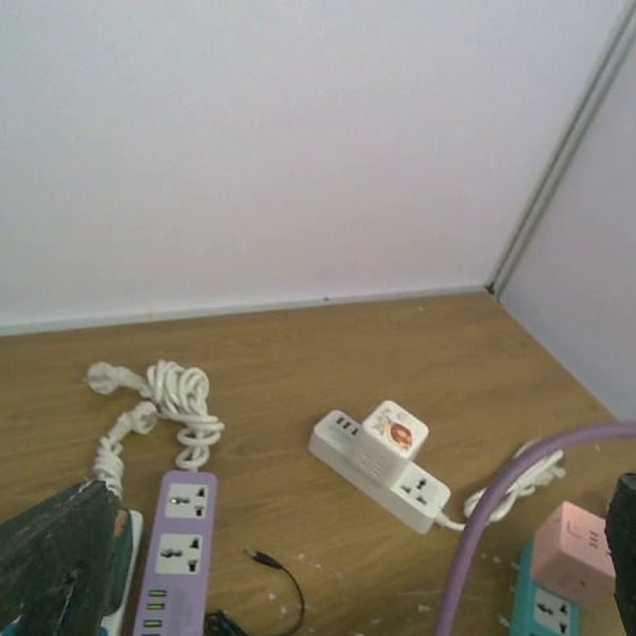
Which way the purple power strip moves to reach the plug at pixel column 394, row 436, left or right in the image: right.
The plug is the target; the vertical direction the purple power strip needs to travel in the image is up.
